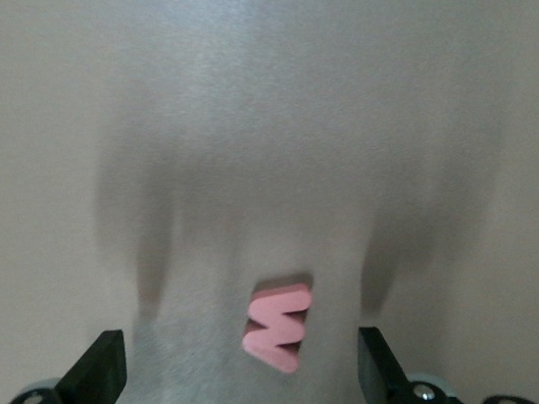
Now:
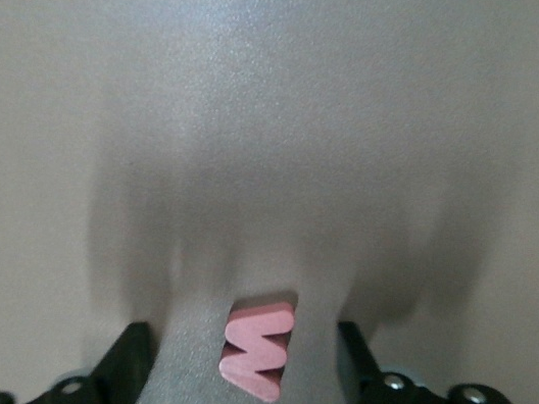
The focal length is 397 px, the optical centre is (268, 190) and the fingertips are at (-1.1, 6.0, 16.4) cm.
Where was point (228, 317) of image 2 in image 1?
[251, 297]
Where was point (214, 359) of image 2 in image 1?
[238, 335]
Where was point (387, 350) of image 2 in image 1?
[393, 326]
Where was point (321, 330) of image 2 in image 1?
[335, 308]
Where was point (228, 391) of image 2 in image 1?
[249, 364]
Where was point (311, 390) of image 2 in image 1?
[325, 362]
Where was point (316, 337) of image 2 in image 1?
[331, 314]
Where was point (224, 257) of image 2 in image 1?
[245, 244]
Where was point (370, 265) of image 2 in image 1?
[378, 250]
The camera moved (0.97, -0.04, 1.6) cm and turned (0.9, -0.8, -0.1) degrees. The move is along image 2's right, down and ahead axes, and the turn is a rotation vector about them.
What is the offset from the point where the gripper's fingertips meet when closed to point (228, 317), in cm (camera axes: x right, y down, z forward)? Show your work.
In image 1: (251, 297)
Lens distortion: small
Corrected for the turn = (251, 297) rotated by (-0.9, 0.8, 0.1) degrees = (256, 304)
Disparity in x = 256 - 228 = 28 px
Pixels from centre = 256 - 268 = -12 px
Depth = (focal length · move right - pixels from centre · move ahead) / disparity = (397 · 0.97 - (-12) · 1.6) / 28 = (385.09 - (-19.2)) / 28 = 404.29 / 28 = 14.4 cm
Right of the camera = (x - centre x) · depth / focal length = (228 - 268) · 14.4 / 397 = -1.5 cm
Down from the camera = (y - centre y) · depth / focal length = (317 - 190) · 14.4 / 397 = 4.6 cm
From the fingertips = (right, down, depth) - fingertips = (-1.5, 4.6, 14.4) - (-1.1, 6.0, 16.4) = (-0.4, -1.4, -2.0) cm
Between the fingers? maybe
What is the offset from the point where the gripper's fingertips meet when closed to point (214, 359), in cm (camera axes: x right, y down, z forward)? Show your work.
In image 1: (238, 335)
Lens distortion: small
Corrected for the turn = (238, 335) rotated by (-0.9, 0.8, 0.1) degrees = (243, 342)
Disparity in x = 243 - 214 = 29 px
Pixels from centre = 243 - 268 = -25 px
Depth = (focal length · move right - pixels from centre · move ahead) / disparity = (397 · 0.97 - (-25) · 1.6) / 29 = (385.09 - (-40)) / 29 = 425.09 / 29 = 14.7 cm
Right of the camera = (x - centre x) · depth / focal length = (214 - 268) · 14.7 / 397 = -2.0 cm
Down from the camera = (y - centre y) · depth / focal length = (359 - 190) · 14.7 / 397 = 6.3 cm
From the fingertips = (right, down, depth) - fingertips = (-2.0, 6.3, 14.7) - (-1.1, 6.0, 16.4) = (-0.9, 0.3, -1.7) cm
Between the fingers? yes
